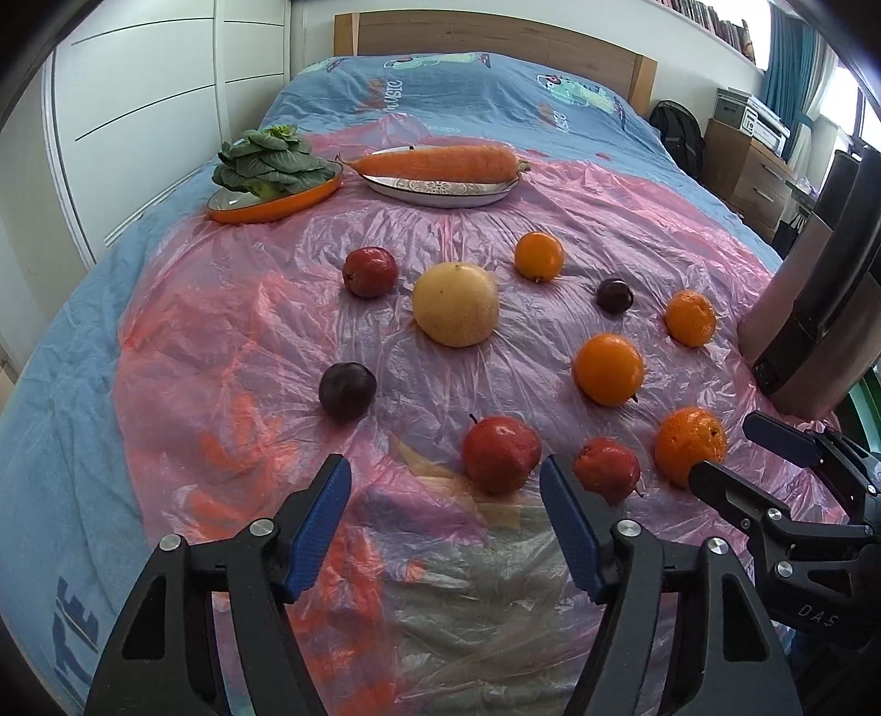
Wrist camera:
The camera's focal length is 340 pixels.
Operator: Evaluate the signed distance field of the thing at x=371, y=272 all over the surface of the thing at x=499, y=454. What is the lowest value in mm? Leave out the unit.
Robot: 110
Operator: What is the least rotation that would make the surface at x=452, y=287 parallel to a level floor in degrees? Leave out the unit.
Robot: 31
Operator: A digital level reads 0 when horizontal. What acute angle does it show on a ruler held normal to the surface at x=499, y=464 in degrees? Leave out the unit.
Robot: 51
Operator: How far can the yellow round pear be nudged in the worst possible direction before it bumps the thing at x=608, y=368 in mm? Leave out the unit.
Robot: 48
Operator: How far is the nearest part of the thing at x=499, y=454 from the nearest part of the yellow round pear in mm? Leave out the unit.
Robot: 55
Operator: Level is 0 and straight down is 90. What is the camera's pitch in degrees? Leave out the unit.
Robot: 49
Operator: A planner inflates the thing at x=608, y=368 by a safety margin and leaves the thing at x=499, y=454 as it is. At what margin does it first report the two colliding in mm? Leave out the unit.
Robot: 51
